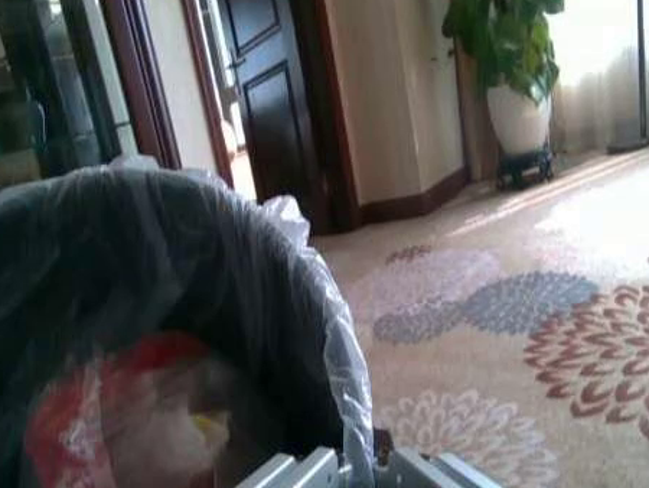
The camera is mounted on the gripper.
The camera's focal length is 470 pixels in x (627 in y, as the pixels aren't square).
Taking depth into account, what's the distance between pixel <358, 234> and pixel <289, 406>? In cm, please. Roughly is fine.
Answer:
241 centimetres
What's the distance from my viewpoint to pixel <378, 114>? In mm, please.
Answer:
2641 millimetres
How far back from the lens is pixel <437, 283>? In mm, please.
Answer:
1615 millimetres
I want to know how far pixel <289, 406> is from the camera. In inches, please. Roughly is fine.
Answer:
9 inches
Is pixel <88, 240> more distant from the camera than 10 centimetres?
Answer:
Yep
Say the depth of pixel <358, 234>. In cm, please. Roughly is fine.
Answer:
263 centimetres
